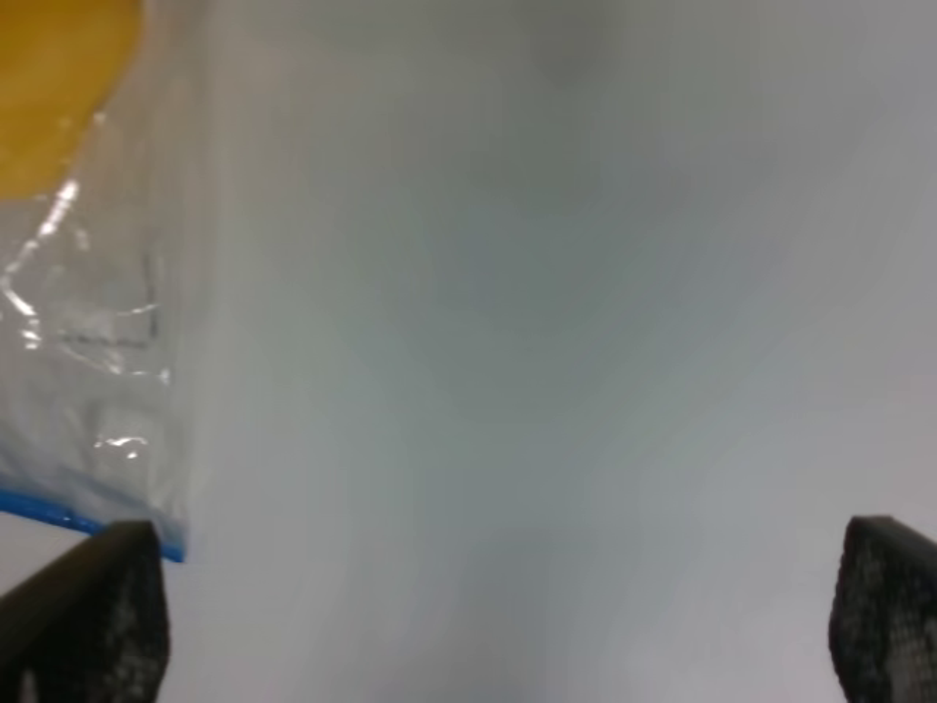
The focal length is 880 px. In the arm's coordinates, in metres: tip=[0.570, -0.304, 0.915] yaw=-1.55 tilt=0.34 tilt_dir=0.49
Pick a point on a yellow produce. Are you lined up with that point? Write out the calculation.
Yellow produce: pixel (51, 81)
Where the gripper would land: (565, 396)
Offset right in the image ~ -0.191 m
Offset up in the image ~ 0.115 m
Image right, in the arm's axes = (cos(yaw), sin(yaw)) = (cos(-1.55), sin(-1.55)) = (0.021, -1.000)
Image up, in the arm's axes = (-sin(yaw), cos(yaw)) = (1.000, 0.021)
Move = offset right * image right + offset up * image up = -0.191 * (0.021, -1.000) + 0.115 * (1.000, 0.021) = (0.111, 0.193) m
Goal = tip + move = (0.570, -0.304) + (0.111, 0.193) = (0.681, -0.111) m
Length of the move = sqrt(0.111**2 + 0.193**2) = 0.223 m
Lined up (within 0.02 m)? 0.223 >= 0.02, so no
